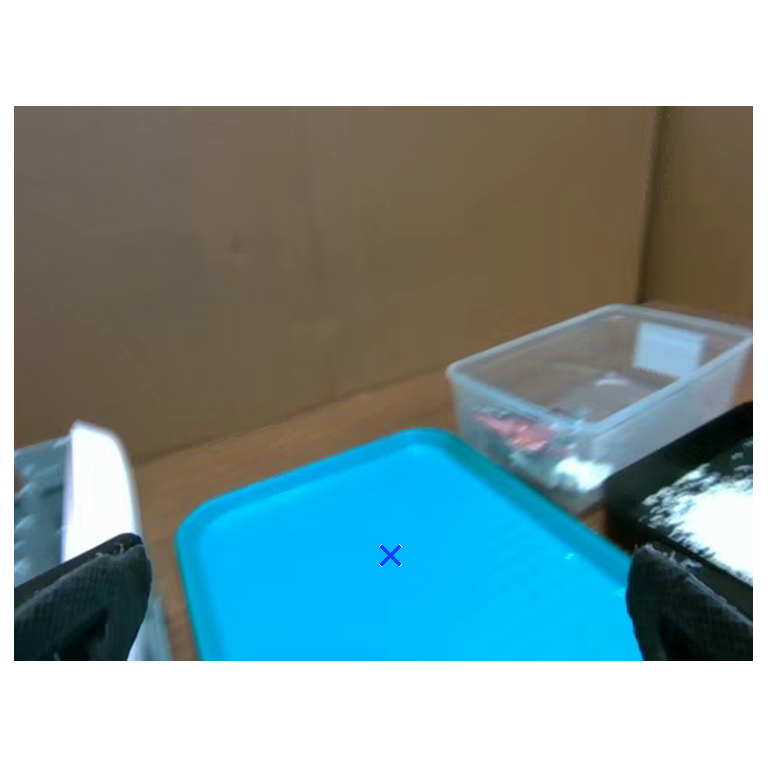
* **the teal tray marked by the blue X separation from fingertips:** 34.7 centimeters
